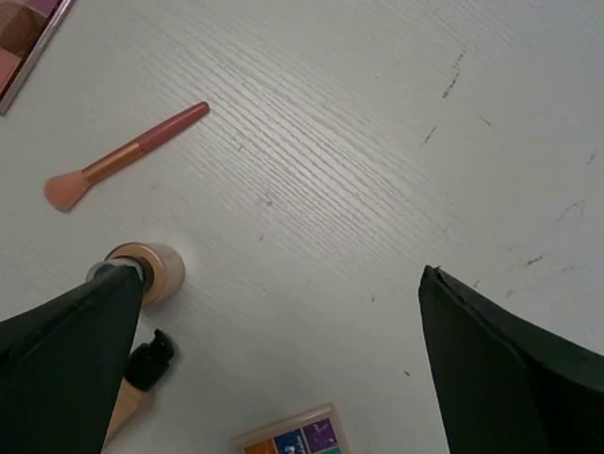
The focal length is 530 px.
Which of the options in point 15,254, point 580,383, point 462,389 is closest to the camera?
point 580,383

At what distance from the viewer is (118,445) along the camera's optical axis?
334 millimetres

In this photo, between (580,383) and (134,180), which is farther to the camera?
(134,180)

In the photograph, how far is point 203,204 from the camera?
0.342 metres

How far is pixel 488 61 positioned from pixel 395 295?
168 millimetres

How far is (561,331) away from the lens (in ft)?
1.133

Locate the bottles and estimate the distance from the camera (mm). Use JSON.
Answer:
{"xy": [150, 270], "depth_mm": 285}

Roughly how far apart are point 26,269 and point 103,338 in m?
0.250

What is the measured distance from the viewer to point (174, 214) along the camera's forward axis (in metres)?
0.342

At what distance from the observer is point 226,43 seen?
34.7cm

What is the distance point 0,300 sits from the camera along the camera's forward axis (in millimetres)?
336

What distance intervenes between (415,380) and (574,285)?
12.3 centimetres

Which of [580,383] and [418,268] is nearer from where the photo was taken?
[580,383]

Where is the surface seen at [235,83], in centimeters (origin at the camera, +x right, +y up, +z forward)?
(-4.3, 9.5, 34.6)

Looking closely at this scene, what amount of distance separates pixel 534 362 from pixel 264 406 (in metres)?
0.277

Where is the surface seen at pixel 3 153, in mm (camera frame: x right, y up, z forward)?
(-194, 48, 341)

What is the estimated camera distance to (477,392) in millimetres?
104

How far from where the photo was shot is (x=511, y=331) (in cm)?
9.8
